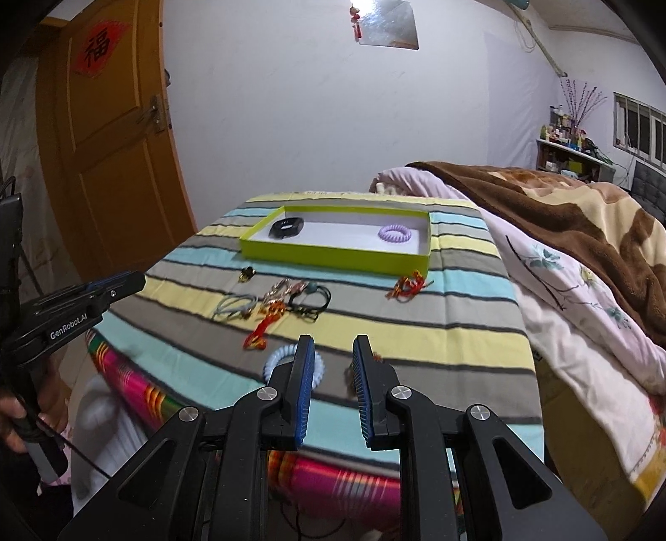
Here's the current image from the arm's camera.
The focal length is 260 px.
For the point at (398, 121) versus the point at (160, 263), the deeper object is the point at (398, 121).
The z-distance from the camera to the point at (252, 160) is one thousand three hundred thirty-four millimetres.
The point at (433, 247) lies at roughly three hundred seventy-four millimetres from the camera.
